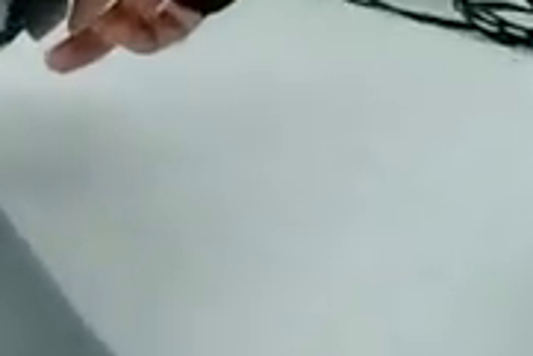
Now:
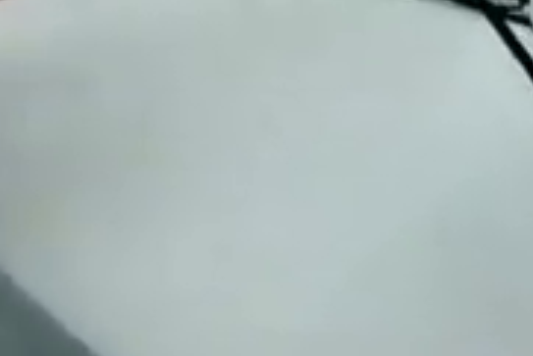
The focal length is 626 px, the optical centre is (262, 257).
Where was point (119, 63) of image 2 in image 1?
[256, 112]
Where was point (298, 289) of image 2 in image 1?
[419, 304]
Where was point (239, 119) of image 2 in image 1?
[364, 164]
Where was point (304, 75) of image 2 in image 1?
[415, 125]
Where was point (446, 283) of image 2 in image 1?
out of view
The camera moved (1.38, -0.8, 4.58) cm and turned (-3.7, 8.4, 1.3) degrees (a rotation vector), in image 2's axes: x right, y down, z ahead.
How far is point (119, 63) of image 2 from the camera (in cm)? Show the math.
Match in image 1: (256, 112)
Lens distortion: too large to triangulate
Depth by eye ~ 28.8 cm
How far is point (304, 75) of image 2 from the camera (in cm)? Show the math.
Match in image 1: (415, 125)
Lens distortion: too large to triangulate
Depth by eye ~ 31.1 cm
